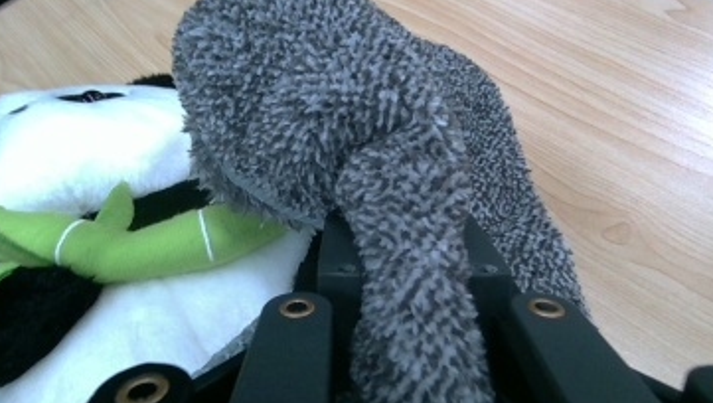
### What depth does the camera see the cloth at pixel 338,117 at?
That's 9.1 centimetres.

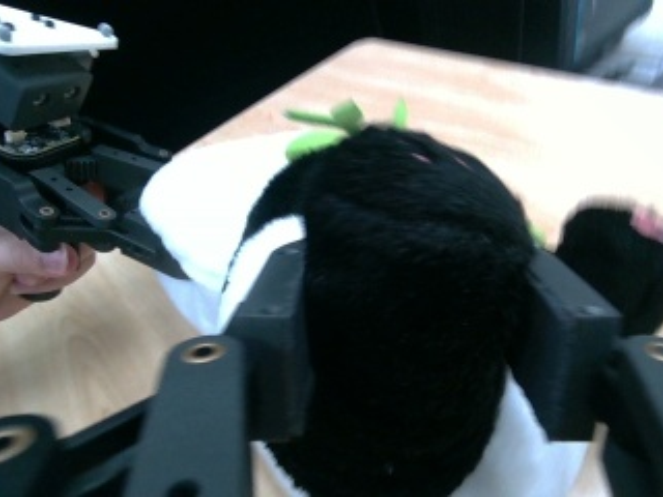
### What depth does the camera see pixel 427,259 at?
That's 7.4 centimetres.

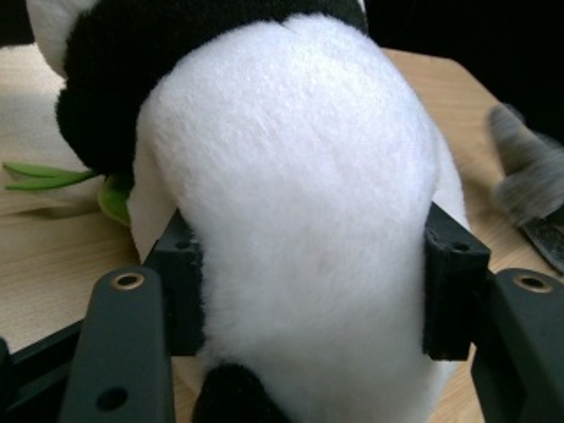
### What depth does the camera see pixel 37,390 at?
That's 6.0 centimetres.

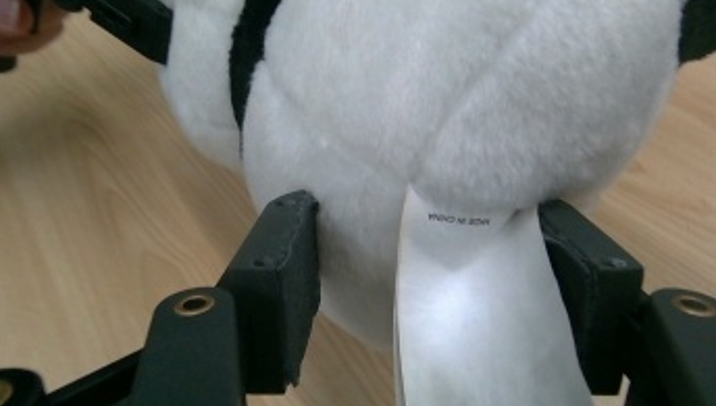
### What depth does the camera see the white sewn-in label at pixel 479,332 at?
That's 7.4 centimetres.

